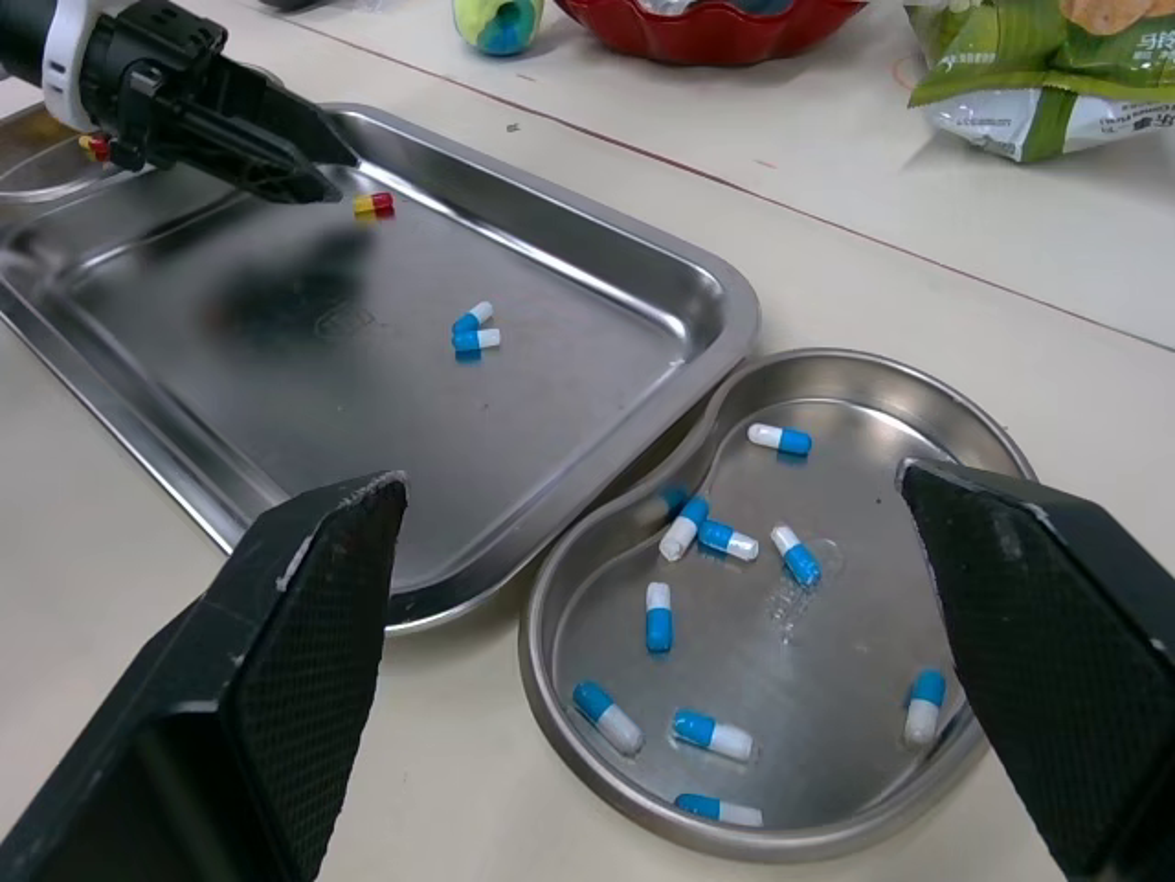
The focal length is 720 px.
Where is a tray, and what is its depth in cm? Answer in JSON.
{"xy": [810, 669], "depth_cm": 20.0}
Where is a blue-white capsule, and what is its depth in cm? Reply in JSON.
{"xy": [720, 537], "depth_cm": 22.4}
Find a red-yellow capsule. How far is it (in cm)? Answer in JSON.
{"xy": [369, 206], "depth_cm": 36.7}
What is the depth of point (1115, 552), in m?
0.069
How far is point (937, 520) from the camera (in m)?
0.094
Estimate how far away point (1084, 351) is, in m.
0.284
